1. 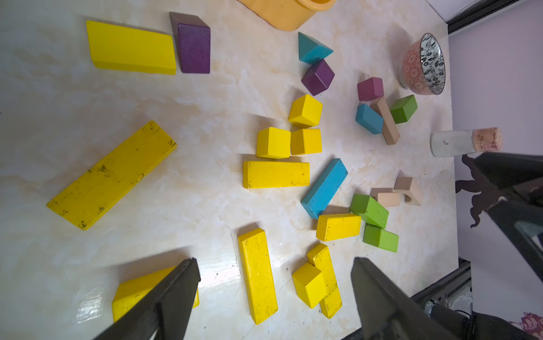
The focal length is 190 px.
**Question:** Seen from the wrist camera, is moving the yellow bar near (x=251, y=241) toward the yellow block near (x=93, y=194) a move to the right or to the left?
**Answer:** Left

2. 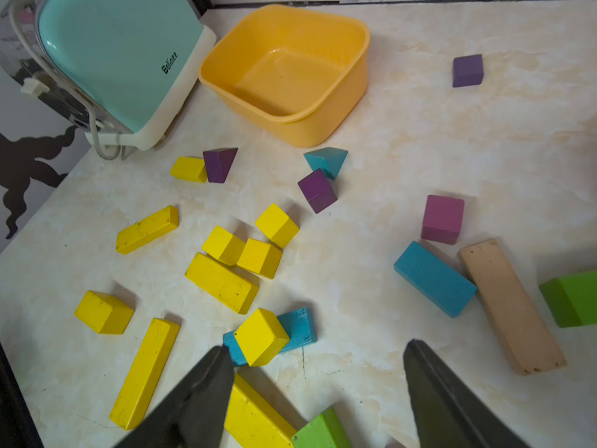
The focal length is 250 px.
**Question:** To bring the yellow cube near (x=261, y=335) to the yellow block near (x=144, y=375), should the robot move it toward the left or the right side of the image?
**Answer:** Left

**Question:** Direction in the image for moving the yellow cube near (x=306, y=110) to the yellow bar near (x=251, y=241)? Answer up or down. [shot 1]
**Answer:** Down

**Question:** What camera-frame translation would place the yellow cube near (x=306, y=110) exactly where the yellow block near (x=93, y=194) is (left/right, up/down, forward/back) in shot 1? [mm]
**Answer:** Left 179 millimeters, down 85 millimeters, back 96 millimeters

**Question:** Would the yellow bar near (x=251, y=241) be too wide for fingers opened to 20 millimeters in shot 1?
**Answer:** Yes

